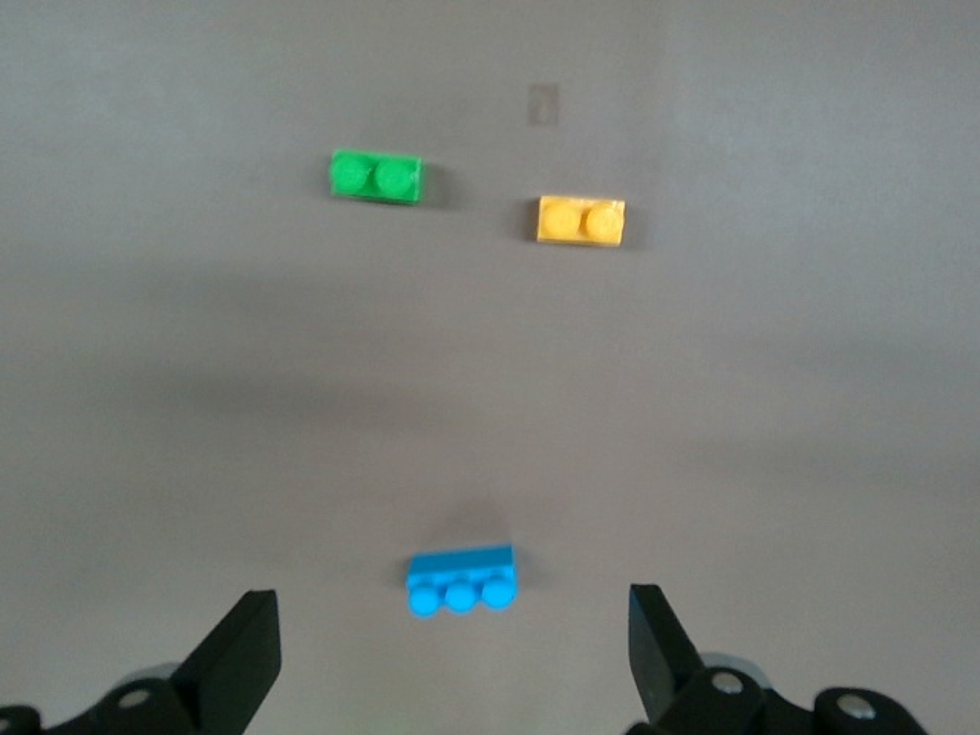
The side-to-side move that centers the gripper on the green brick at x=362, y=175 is 0.085 metres left.
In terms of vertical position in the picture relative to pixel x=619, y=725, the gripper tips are further up.
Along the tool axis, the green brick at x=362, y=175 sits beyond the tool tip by 0.275 metres.
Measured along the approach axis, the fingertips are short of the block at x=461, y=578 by 0.342 metres.
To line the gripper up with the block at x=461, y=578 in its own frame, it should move 0.019 metres left and 0.146 metres down.
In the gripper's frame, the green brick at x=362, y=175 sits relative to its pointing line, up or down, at 0.181 metres up.
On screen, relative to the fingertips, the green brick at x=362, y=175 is higher.
